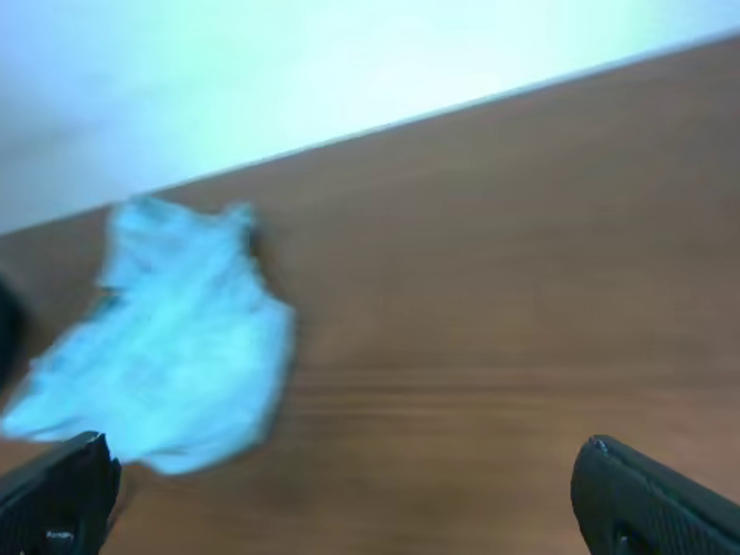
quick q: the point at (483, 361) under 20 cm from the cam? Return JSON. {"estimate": false}
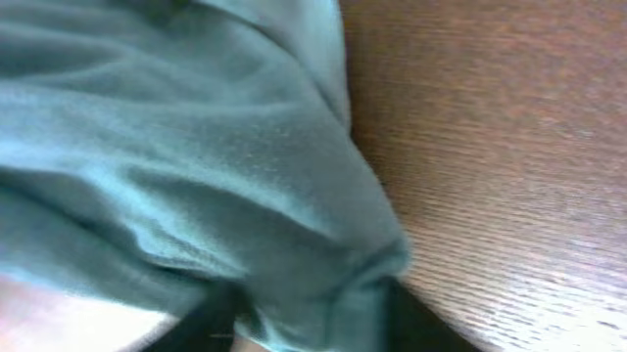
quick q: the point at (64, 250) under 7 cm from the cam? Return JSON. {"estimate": false}
